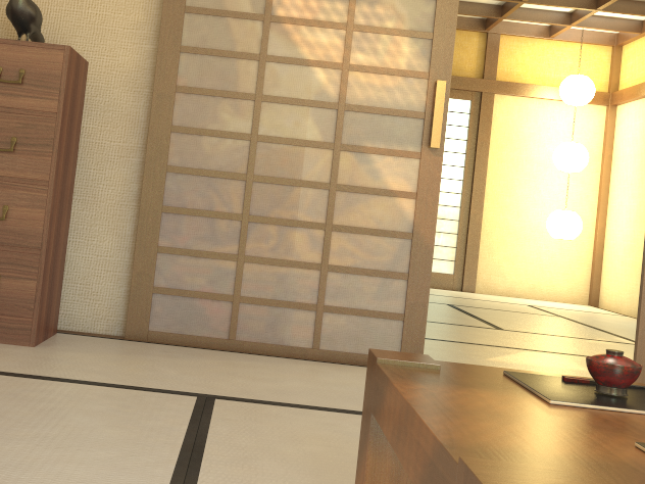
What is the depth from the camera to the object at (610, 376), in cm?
171.3
